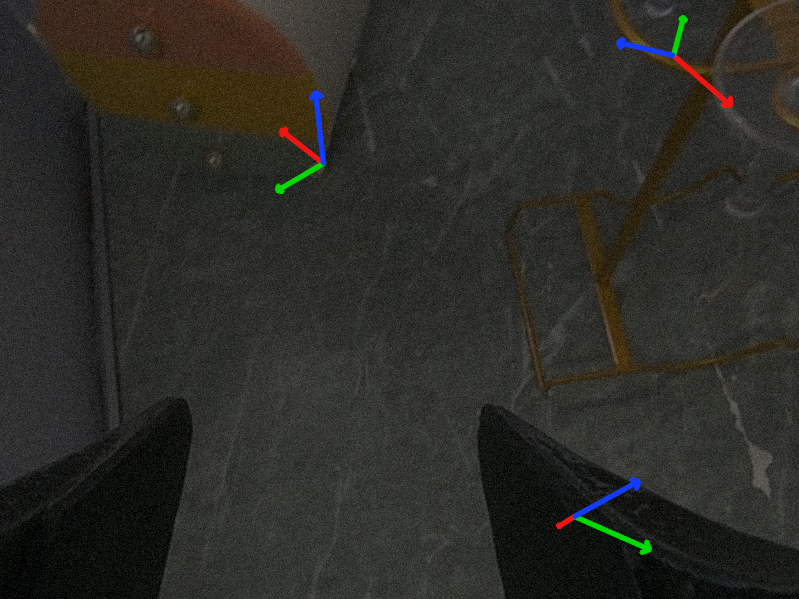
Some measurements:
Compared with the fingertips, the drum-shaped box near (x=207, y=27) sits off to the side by 9 cm to the left.
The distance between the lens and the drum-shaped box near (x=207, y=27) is 43 cm.
